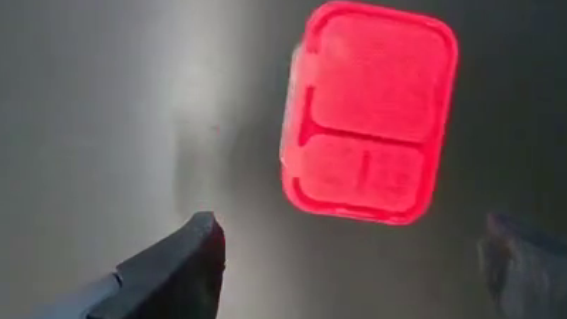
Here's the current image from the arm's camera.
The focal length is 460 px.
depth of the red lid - 5 inches.
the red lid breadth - 2 inches.
